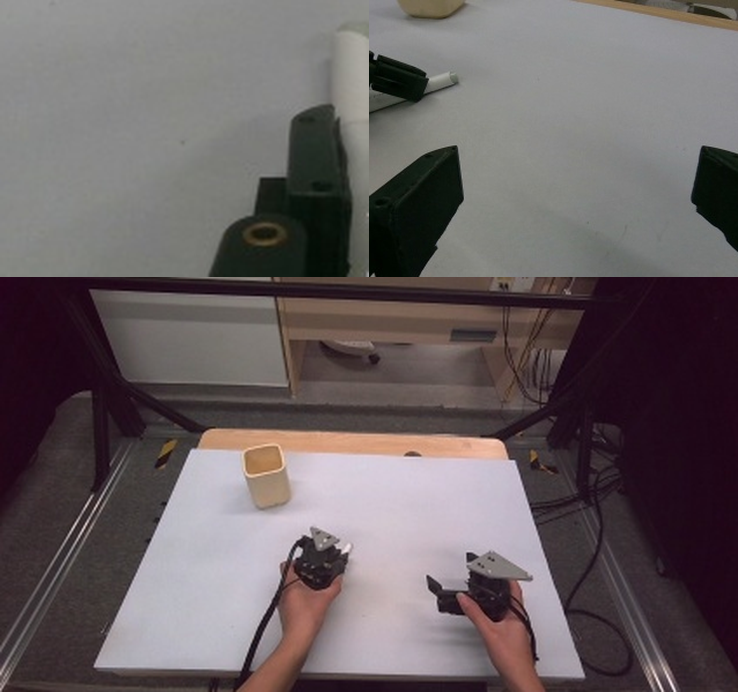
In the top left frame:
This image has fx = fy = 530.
If you measured from the camera, would point (8, 273) or the white pen near (368, 195) be closer? Reply in plain English.
The white pen near (368, 195).

How far away does point (285, 83) sit from the point where this was shot, in cm? Roughly is fine. Reply in plain English.
12cm.

Which is nearer to us in this shot, point (365, 149) or point (336, 13)? Reply in plain English.
Point (365, 149), I think.

Checking: how far is point (234, 64) from my camera right now, in cm? Roughly is fine. Reply in plain English.
It's 13cm away.

